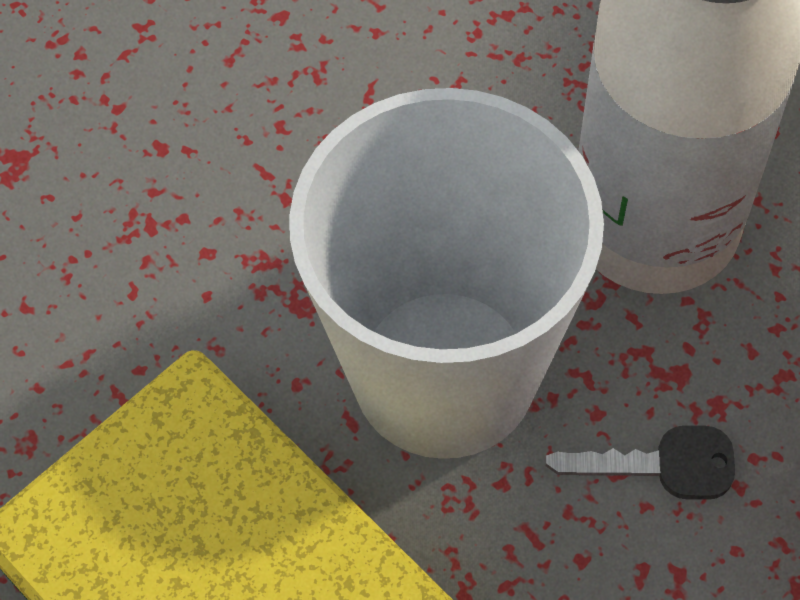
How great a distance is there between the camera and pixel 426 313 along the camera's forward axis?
43.6cm

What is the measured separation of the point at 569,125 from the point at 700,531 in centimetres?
12.0

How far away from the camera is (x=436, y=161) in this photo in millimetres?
393

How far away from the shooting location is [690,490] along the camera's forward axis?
41.4 centimetres

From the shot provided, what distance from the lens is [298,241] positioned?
0.360 m

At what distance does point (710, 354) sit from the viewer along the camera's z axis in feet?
1.424

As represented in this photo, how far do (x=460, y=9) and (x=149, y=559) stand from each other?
188mm

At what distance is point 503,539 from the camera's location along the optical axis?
1.355 feet

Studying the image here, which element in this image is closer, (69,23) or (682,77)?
(682,77)

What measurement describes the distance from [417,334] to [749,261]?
0.090m

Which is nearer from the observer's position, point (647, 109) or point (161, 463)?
point (647, 109)

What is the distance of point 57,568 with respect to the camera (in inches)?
15.13

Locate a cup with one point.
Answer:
[446,260]

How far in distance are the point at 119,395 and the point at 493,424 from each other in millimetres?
99

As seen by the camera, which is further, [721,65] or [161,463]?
[161,463]

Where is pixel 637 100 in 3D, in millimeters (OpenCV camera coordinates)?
(52, -44, 370)

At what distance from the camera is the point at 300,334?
17.28 inches

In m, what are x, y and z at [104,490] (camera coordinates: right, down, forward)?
(-0.068, 0.044, 0.393)
